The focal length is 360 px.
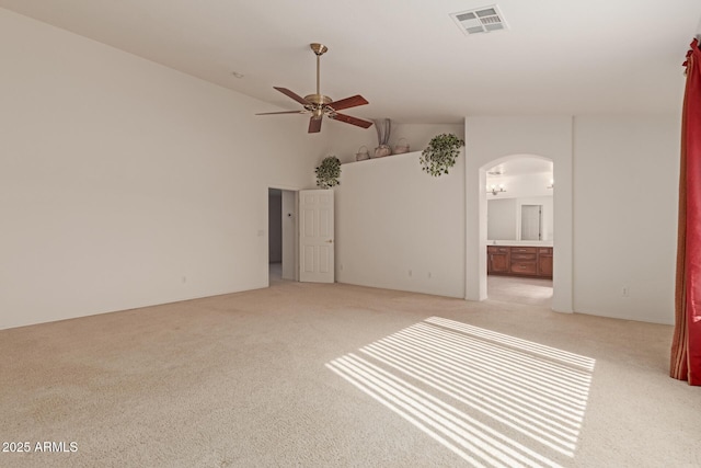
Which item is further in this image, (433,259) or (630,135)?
(433,259)

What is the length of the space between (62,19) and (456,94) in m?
4.95

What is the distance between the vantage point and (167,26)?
418 centimetres

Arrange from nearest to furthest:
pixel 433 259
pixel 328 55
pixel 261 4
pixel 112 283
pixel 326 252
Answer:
1. pixel 261 4
2. pixel 328 55
3. pixel 112 283
4. pixel 433 259
5. pixel 326 252

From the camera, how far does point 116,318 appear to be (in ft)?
15.4

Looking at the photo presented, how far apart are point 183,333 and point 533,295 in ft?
18.8

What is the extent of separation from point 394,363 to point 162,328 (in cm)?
280

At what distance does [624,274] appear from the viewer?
190 inches

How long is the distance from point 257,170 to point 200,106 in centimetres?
150

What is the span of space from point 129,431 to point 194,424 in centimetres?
35

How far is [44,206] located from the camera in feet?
14.6

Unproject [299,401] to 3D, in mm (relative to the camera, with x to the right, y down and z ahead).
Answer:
(-345, 1137, 2455)

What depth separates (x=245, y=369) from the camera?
119 inches

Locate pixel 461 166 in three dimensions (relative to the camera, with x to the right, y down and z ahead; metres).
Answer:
(1.89, -1.16, 6.16)

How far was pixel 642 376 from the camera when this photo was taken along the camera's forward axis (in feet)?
9.49

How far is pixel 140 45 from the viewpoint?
4.84m

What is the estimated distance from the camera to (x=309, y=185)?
8.18 meters

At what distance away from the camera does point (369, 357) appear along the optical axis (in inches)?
129

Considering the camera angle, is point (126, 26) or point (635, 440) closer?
point (635, 440)

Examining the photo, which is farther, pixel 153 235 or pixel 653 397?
pixel 153 235

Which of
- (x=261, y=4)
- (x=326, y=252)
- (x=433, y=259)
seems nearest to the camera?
(x=261, y=4)

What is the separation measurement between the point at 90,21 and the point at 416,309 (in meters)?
5.53

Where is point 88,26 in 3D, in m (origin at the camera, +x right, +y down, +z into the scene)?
(-3.23, -2.55, 4.45)
